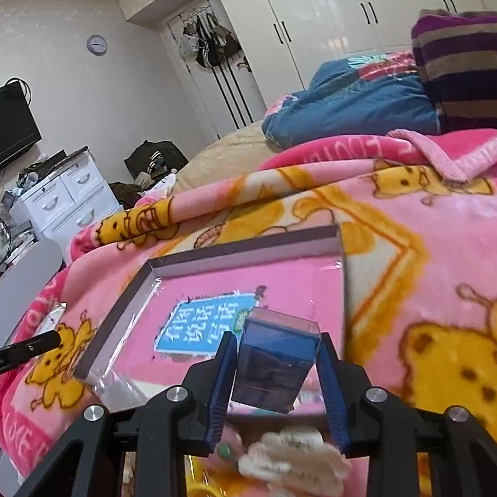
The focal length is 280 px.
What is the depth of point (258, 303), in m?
0.317
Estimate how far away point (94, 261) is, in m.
0.505
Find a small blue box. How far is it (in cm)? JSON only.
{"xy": [279, 345], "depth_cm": 10.8}
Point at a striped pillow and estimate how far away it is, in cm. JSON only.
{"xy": [465, 69], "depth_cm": 33.0}
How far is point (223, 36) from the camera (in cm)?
222.7
